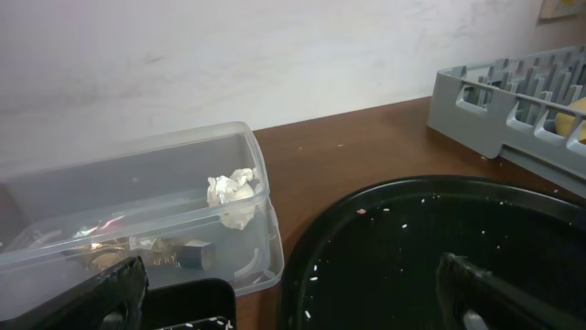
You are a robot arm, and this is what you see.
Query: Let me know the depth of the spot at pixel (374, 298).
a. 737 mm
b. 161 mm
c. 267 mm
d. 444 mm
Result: c
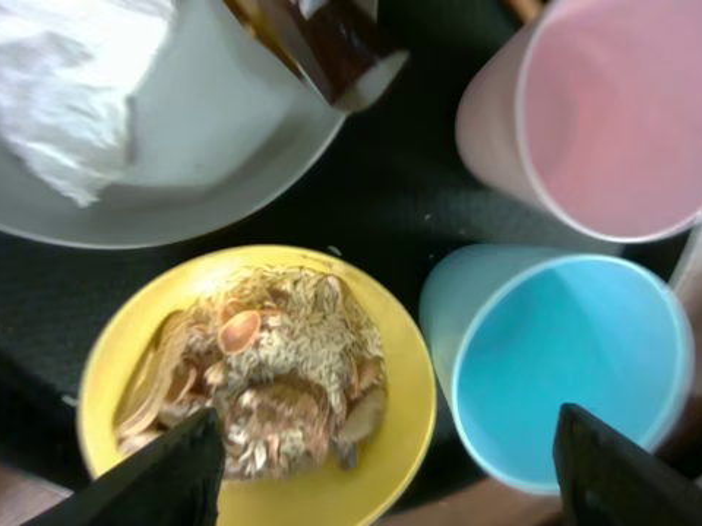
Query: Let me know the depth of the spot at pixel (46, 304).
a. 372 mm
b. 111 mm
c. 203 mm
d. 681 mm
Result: c
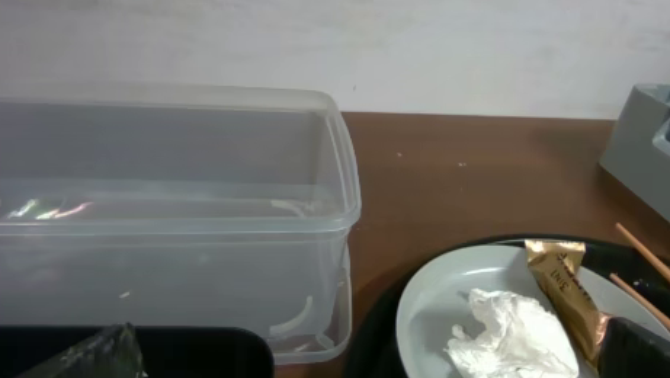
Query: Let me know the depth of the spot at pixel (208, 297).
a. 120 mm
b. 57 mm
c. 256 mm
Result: c
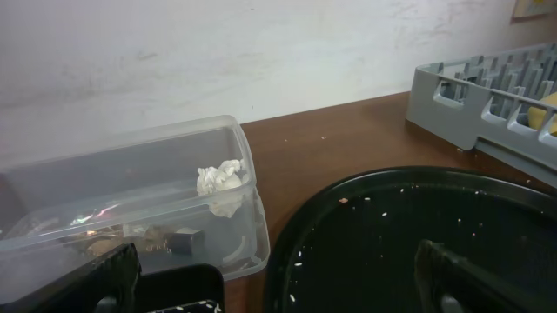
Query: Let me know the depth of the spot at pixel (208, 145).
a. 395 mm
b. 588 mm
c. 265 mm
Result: a
